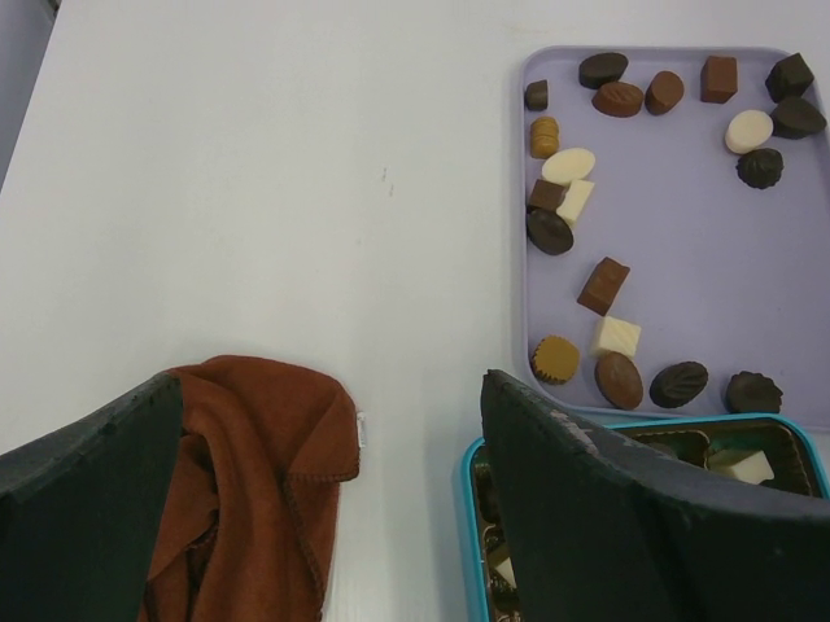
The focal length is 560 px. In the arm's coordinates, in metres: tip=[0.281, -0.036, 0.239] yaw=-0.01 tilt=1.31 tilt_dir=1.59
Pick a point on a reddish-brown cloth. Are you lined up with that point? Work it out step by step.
Reddish-brown cloth: pixel (269, 443)
Spot straight below the gripper: (369, 487)
Error right in the picture ≈ -0.065 m
Error up in the picture ≈ 0.028 m
Picture right, in the arm's axes = (cos(yaw), sin(yaw)) = (cos(-0.01), sin(-0.01)) = (1.000, -0.010)
Picture up, in the arm's axes = (-sin(yaw), cos(yaw)) = (0.010, 1.000)
Move = error right * picture right + error up * picture up = -0.065 * (1.000, -0.010) + 0.028 * (0.010, 1.000) = (-0.065, 0.029) m
Goal = tip + move = (0.281, -0.036) + (-0.065, 0.029) = (0.216, -0.007) m
Distance to move = sqrt((-0.065)^2 + 0.029^2) = 0.071 m
Lined up (within 0.02 m)? 0.071 >= 0.02, so no
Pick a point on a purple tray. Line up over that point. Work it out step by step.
Purple tray: pixel (746, 297)
Spot straight below the gripper: (369, 487)
Error right in the picture ≈ 0.259 m
Error up in the picture ≈ 0.118 m
Picture right, in the arm's axes = (cos(yaw), sin(yaw)) = (cos(-0.01), sin(-0.01)) = (1.000, -0.010)
Picture up, in the arm's axes = (-sin(yaw), cos(yaw)) = (0.010, 1.000)
Move = error right * picture right + error up * picture up = 0.259 * (1.000, -0.010) + 0.118 * (0.010, 1.000) = (0.260, 0.115) m
Goal = tip + move = (0.281, -0.036) + (0.260, 0.115) = (0.541, 0.079) m
Distance to move = sqrt(0.260^2 + 0.115^2) = 0.284 m
Lined up to begin with (within 0.02 m)? 0.284 >= 0.02, so no
